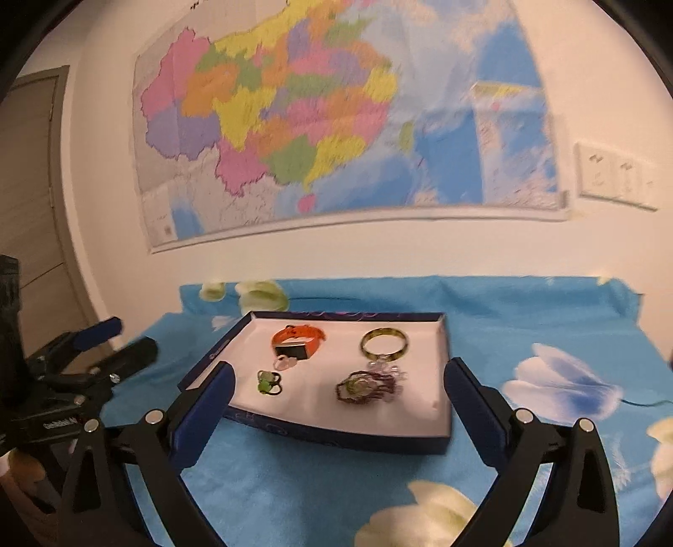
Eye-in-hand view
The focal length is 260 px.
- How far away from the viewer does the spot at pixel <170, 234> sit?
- 526 mm
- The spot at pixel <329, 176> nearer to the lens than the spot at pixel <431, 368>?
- Nope
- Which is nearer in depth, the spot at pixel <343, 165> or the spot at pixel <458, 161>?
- The spot at pixel <458, 161>
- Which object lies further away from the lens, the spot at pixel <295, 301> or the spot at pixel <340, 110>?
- The spot at pixel <295, 301>
